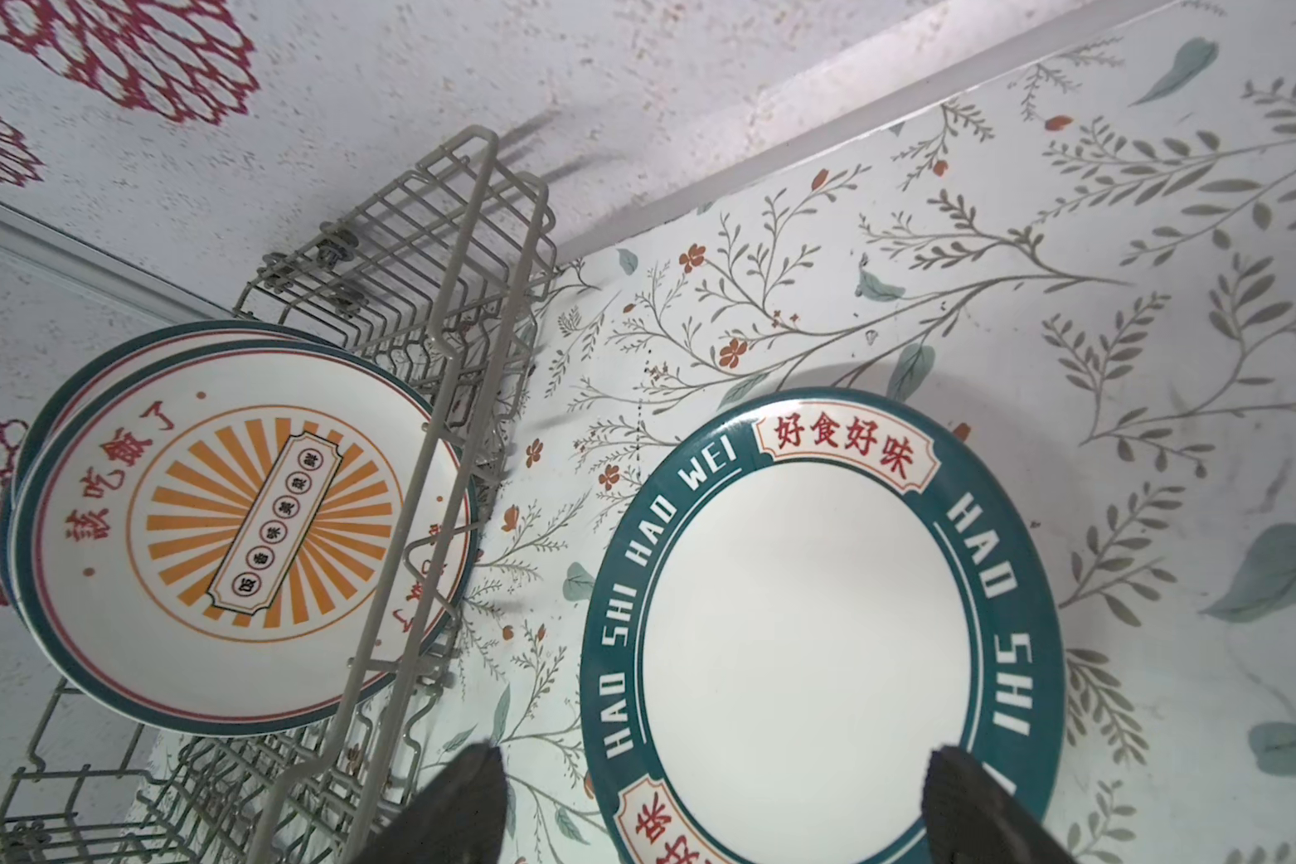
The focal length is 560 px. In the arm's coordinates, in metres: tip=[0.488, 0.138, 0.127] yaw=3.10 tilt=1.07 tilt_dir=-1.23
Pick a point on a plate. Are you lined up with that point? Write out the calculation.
Plate: pixel (823, 628)
Going straight down, the gripper lands at: (903, 775)
Error right in the image ≈ -0.021 m
Error up in the image ≈ 0.044 m
Image right, in the arm's axes = (cos(yaw), sin(yaw)) = (cos(3.10), sin(3.10)) = (-0.999, 0.042)
Image up, in the arm's axes = (-sin(yaw), cos(yaw)) = (-0.042, -0.999)
Move = error right * image right + error up * image up = -0.021 * (-0.999, 0.042) + 0.044 * (-0.042, -0.999) = (0.019, -0.045) m
New position = tip + move = (0.488, 0.138) + (0.019, -0.045) = (0.507, 0.093) m
Distance to move = sqrt(0.019^2 + (-0.045)^2) = 0.049 m
Lined up (within 0.02 m)? 0.049 >= 0.02, so no
